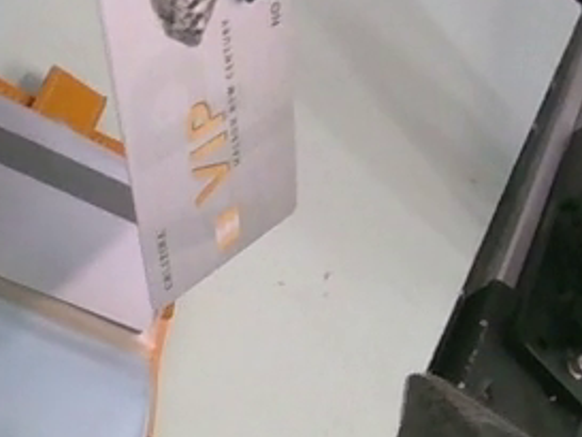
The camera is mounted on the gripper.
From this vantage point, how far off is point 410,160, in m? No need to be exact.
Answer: 0.43
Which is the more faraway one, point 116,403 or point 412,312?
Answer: point 412,312
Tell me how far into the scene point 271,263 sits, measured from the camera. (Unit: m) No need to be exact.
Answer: 0.34
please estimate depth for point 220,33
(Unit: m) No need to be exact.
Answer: 0.20
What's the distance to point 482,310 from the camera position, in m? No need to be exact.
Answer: 0.41
